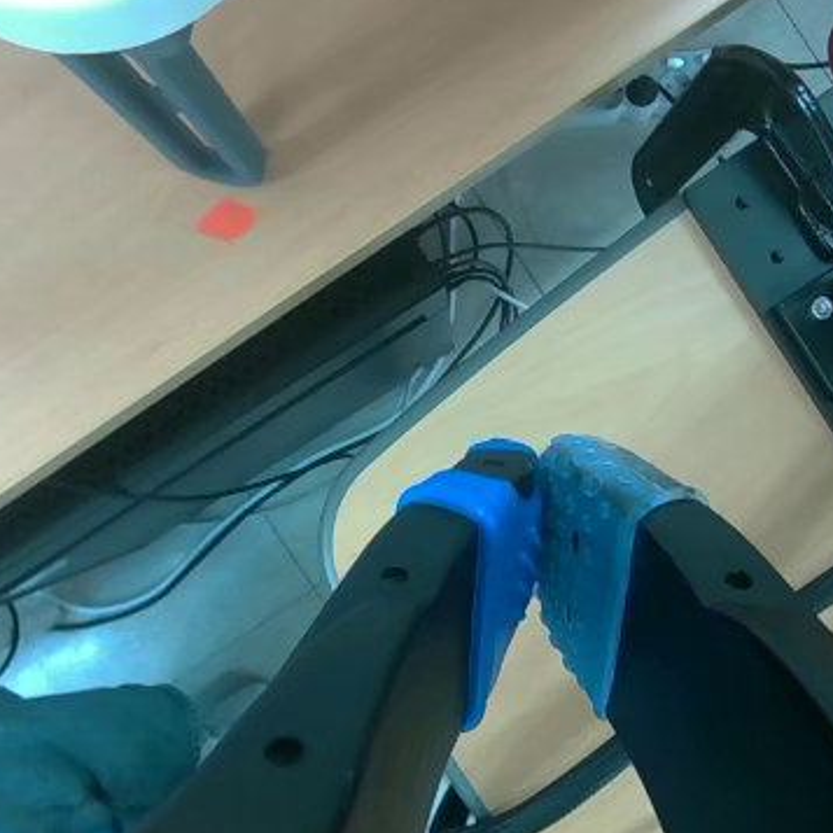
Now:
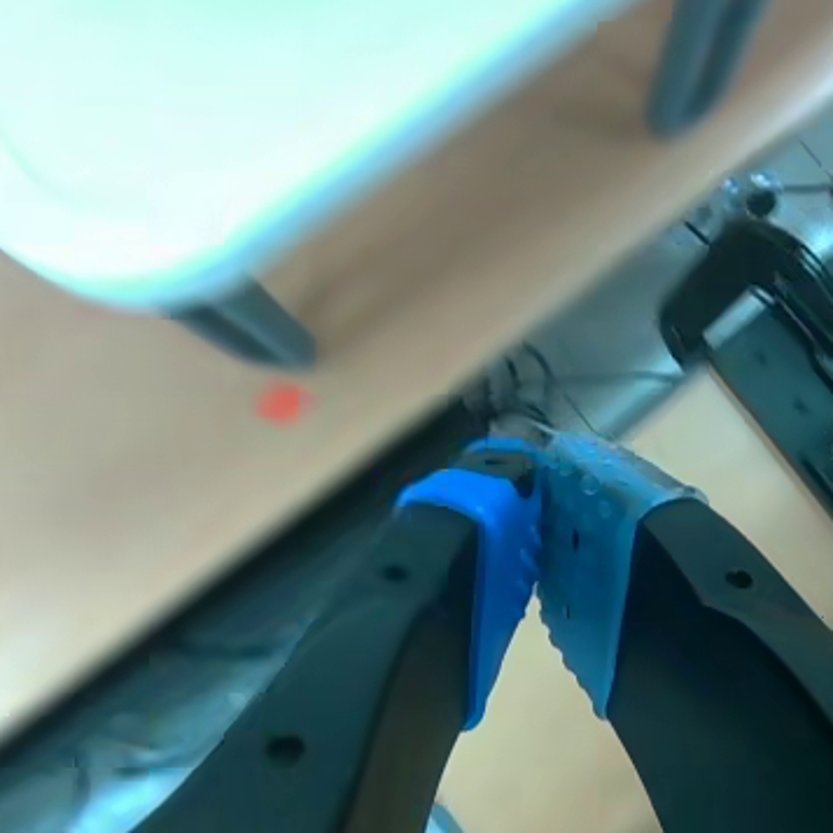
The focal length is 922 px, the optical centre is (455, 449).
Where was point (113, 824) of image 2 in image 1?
[49, 683]
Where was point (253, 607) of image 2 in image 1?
[191, 452]
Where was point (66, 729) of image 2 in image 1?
out of view
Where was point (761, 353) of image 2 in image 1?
[742, 198]
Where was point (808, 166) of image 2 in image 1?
[793, 42]
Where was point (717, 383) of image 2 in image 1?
[692, 228]
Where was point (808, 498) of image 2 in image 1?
[776, 355]
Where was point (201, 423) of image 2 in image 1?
[138, 241]
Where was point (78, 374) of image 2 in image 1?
[2, 179]
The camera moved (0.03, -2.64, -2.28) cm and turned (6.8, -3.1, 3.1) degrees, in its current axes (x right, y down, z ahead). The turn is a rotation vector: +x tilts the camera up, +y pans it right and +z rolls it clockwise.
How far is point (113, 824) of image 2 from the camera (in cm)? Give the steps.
Match in image 1: (49, 683)
Lens distortion: small
With the camera's turn undone = (49, 683) rotated by (-6.8, 3.1, -3.1) degrees = (109, 818)
Shift in y = 818 − 824 = -6 px, too small to triangulate
Depth by eye ≈ 116.4 cm
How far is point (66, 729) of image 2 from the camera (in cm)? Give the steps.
Match in image 1: out of view, so can't triangulate
Depth by eye ≈ 65.8 cm
